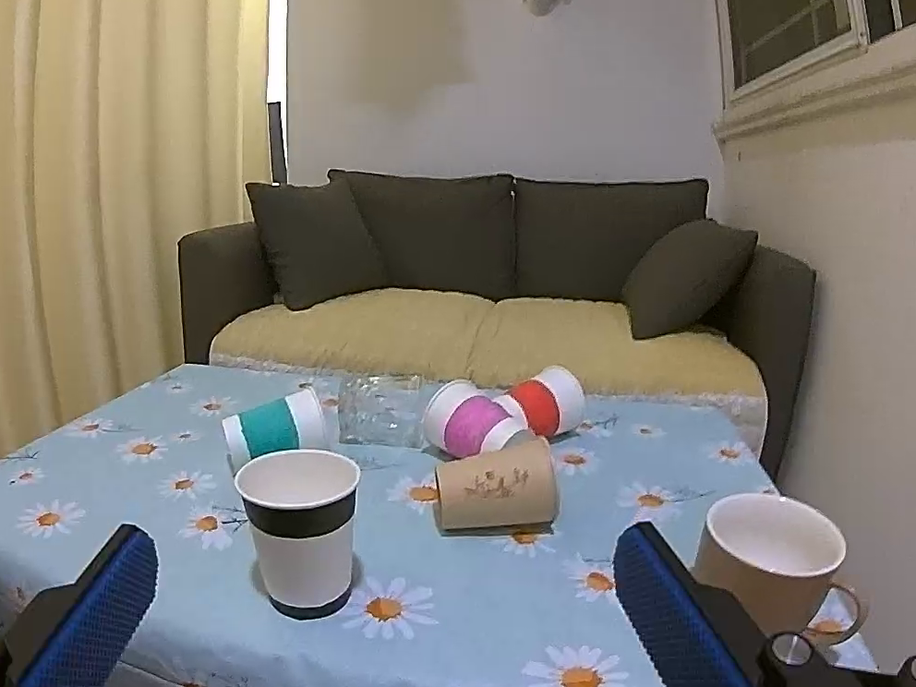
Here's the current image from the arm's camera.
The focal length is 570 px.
If paper is unrolled rightward across the image from beyond both, which of the teal-sleeved cup at (293, 422) or the beige mug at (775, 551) vanishes under it first?
The teal-sleeved cup.
If a spotlight sweeping sideways lit the beige mug first and then the teal-sleeved cup at (293, 422), which way was it moving, right or left?
Left.
If a torch held at the camera lights two identical objects, which ends up lit more weakly, the beige mug or the teal-sleeved cup at (293, 422)?
The teal-sleeved cup.
